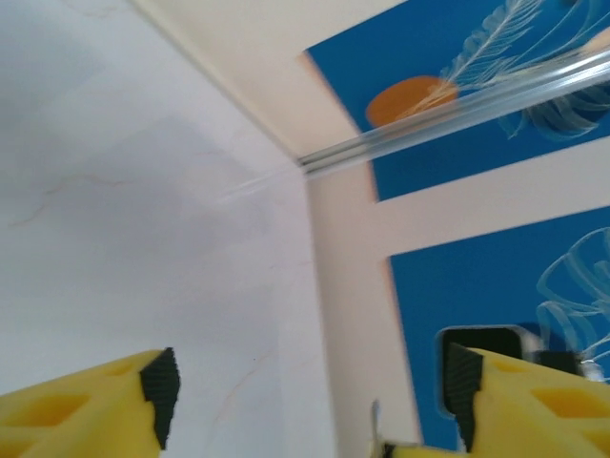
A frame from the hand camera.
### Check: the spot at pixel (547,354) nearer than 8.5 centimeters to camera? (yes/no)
No

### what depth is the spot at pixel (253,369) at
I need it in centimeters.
It's about 44.8 centimeters away.

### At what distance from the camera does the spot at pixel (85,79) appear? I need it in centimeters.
Depth: 33.3 centimeters.

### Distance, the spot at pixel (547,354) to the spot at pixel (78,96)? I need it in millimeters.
Somewhere around 382 millimeters.

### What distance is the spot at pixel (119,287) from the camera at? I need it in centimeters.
Roughly 31.2 centimeters from the viewpoint.

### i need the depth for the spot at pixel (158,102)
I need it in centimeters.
41.5 centimeters from the camera.

